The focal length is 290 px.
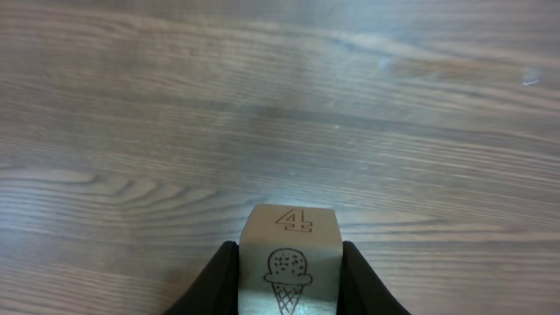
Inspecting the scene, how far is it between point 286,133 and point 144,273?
23.2cm

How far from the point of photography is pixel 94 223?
0.31 meters

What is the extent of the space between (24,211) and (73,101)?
0.15 m

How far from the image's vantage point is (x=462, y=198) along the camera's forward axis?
0.28 m

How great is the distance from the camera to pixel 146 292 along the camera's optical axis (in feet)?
1.09

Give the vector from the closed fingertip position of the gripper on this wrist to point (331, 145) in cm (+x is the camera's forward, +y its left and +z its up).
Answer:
(17.8, -4.9, 4.6)

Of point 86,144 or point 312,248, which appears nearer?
point 312,248

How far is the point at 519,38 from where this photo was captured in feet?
0.78

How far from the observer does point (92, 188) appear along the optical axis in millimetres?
303

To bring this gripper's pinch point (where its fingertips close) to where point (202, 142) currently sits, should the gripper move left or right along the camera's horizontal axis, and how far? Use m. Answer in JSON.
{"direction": "left", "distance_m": 0.077}

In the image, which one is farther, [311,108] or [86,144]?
[86,144]

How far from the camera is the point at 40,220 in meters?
0.32

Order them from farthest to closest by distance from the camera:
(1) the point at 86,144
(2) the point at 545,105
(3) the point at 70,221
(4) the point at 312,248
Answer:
(3) the point at 70,221 > (1) the point at 86,144 > (2) the point at 545,105 > (4) the point at 312,248

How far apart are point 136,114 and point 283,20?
167 millimetres

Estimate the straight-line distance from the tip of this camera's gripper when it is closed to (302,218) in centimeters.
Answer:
1.6

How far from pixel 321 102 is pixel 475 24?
14.4 centimetres

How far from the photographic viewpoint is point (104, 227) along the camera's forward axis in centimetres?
31.4

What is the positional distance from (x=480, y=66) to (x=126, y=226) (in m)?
0.38

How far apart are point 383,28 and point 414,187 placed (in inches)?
5.95

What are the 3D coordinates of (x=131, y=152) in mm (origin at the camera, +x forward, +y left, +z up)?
(289, 153, 6)

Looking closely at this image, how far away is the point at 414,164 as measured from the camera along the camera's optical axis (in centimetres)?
27.2

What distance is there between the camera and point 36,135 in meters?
0.29

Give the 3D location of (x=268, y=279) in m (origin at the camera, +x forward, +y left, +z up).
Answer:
(0.080, 0.004, -0.034)

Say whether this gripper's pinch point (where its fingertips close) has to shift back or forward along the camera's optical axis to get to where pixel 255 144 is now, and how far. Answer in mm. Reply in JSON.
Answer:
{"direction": "forward", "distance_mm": 183}

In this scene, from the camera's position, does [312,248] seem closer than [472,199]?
Yes

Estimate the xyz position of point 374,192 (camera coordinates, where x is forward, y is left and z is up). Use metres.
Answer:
(0.282, -0.092, -0.034)

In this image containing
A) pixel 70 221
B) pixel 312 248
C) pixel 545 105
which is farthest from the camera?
pixel 70 221
